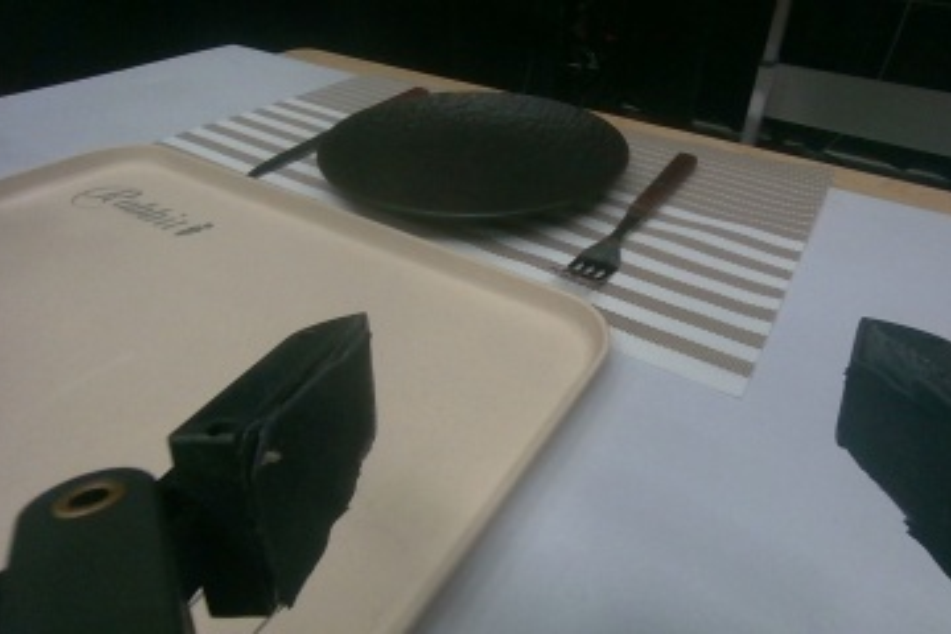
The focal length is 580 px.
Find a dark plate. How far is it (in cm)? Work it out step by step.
Pixel: (445, 154)
Edge pixels: (318, 155), (627, 155)
Size in pixels = 627 − 318 = 309 px
Actual size ≈ 20.2 cm
Distance = focal length × actual size / size in pixels = 580 × 20.2 / 309 = 37.9 cm
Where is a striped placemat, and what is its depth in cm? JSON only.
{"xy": [688, 302], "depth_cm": 29.8}
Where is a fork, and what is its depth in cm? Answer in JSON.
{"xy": [593, 265], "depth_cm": 32.0}
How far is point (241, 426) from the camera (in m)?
0.061
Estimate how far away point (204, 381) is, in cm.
23.8
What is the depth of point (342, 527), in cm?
19.0
